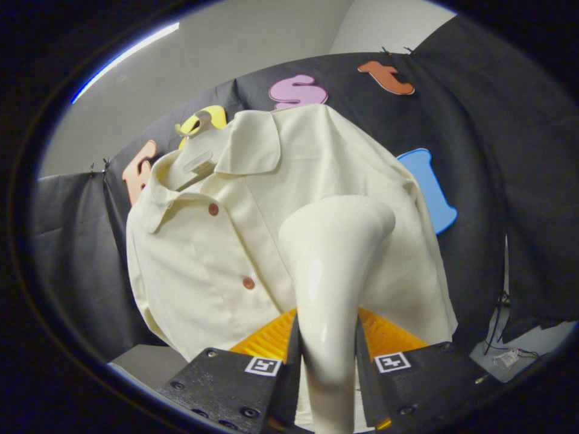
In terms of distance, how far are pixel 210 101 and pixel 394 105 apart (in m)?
0.680

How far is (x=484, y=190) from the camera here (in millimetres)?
422

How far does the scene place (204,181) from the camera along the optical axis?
0.666ft

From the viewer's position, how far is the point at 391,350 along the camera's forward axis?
65 millimetres

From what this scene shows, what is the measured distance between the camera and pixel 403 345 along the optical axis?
67mm

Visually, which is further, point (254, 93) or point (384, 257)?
point (254, 93)

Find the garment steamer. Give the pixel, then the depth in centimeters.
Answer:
(330,283), 10.6 centimeters

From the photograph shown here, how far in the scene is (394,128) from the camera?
0.516 meters

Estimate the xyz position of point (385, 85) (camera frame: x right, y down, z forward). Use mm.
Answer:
(334, -608, 539)

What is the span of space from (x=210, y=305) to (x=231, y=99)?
73.0 cm

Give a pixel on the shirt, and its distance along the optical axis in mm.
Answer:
(228,242), 193 mm

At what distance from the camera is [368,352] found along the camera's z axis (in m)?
0.067

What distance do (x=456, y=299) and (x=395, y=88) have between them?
937mm

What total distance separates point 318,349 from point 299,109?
29.6 centimetres

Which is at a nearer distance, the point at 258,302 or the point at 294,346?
the point at 294,346

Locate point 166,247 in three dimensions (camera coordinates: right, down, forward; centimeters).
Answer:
(-15.2, 3.9, 20.4)

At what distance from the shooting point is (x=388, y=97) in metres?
0.530

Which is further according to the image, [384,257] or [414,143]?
[414,143]

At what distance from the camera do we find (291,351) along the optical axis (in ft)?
0.257
